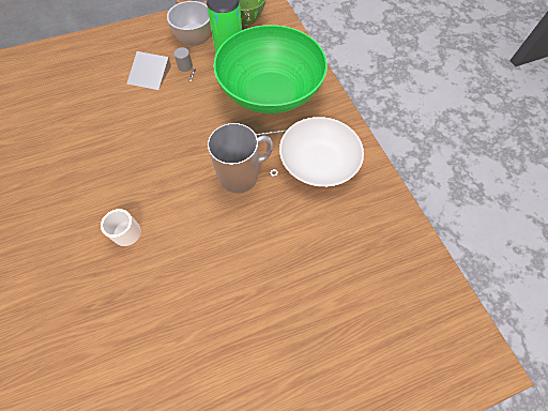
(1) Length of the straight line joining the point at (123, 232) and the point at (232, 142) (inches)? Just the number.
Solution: 9
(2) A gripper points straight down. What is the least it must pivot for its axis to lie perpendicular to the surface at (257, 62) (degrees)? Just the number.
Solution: 41
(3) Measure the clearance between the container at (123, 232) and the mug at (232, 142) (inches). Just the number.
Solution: 6
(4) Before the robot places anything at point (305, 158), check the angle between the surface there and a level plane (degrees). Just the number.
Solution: 0
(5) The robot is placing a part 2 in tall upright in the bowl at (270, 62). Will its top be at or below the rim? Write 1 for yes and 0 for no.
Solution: 1
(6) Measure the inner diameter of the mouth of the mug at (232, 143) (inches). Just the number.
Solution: 3
